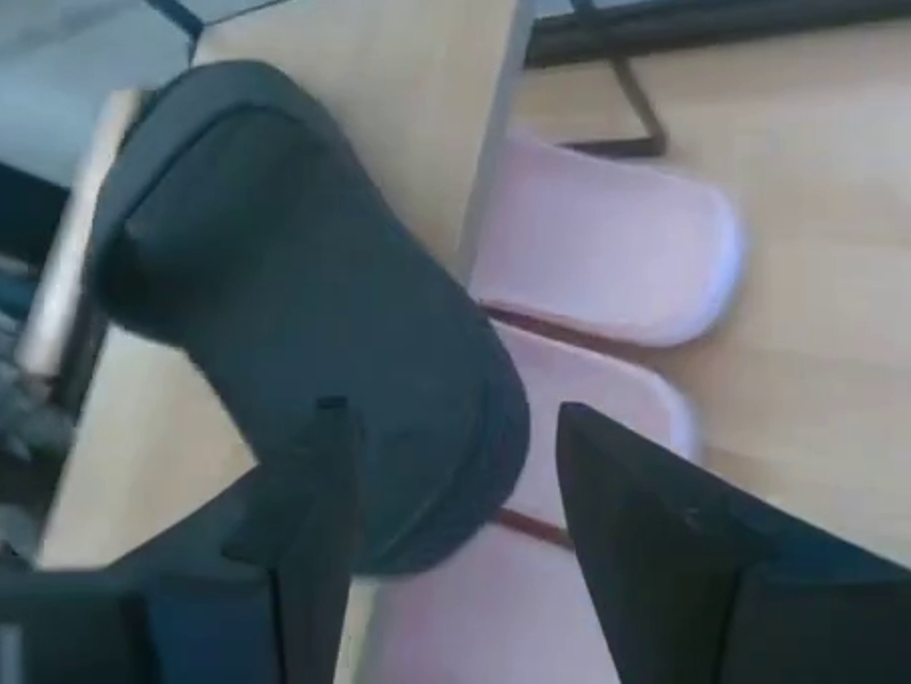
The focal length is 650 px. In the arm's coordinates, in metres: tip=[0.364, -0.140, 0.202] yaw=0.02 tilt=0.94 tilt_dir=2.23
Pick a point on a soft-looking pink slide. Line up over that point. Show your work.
Soft-looking pink slide: pixel (611, 235)
Where the gripper would land: (766, 505)
Gap right in the picture ≈ -0.039 m
Gap up in the picture ≈ 0.121 m
Picture right, in the arm's axes = (cos(yaw), sin(yaw)) = (cos(0.02), sin(0.02)) = (1.000, 0.020)
Picture up, in the arm's axes = (-sin(yaw), cos(yaw)) = (-0.020, 1.000)
Move = gap right × picture right + gap up × picture up = -0.039 × (1.000, 0.020) + 0.121 × (-0.020, 1.000) = (-0.041, 0.120) m
Goal = tip + move = (0.364, -0.140) + (-0.041, 0.120) = (0.323, -0.020) m
Distance to move = √((-0.041)² + 0.120²) = 0.127 m
Lined up to begin with (within 0.02 m)? 0.127 ≥ 0.02, so no
